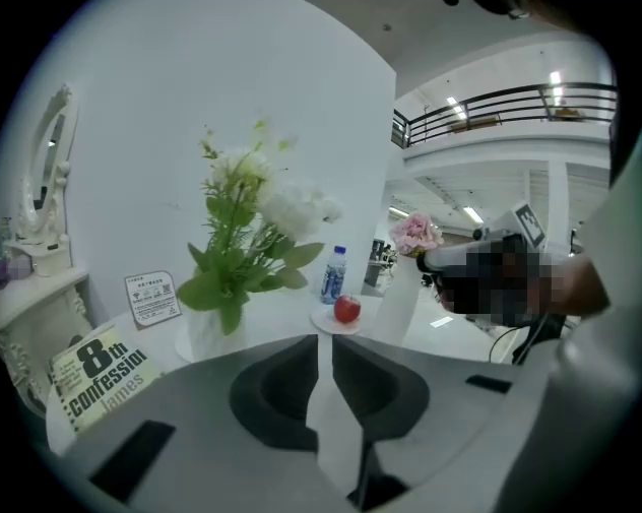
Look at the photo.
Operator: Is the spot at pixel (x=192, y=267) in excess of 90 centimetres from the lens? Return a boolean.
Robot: False
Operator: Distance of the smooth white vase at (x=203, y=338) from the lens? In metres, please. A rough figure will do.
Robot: I'd estimate 0.12 metres.
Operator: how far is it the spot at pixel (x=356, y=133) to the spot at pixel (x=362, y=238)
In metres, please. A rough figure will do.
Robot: They're about 0.46 metres apart.
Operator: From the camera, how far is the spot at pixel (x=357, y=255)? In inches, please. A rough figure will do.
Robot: It's 27 inches away.
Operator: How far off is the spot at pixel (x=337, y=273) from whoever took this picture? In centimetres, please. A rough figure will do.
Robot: The camera is 52 centimetres from the spot at pixel (x=337, y=273).
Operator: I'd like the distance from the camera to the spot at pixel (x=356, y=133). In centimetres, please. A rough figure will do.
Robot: Looks like 53 centimetres.
